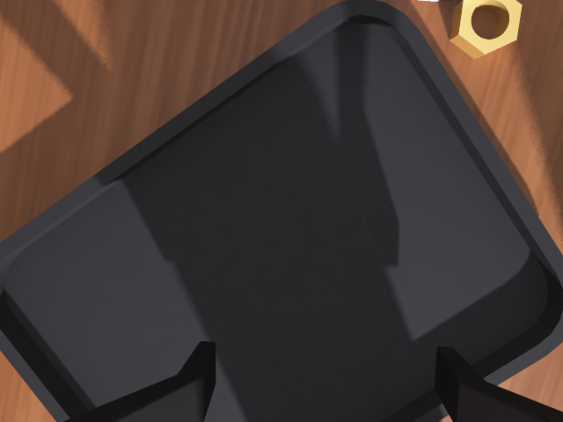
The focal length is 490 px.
Judging by eye, the tray @ (292,243) is 15 cm from the camera.
The range from the camera to the nut @ (502,17) is 14 cm.
The surface at (354,200) has a depth from the camera of 15 cm.
The surface at (29,43) appears at a camera distance of 15 cm.
Along the camera's viewing axis, the surface at (376,261) is 15 cm out.
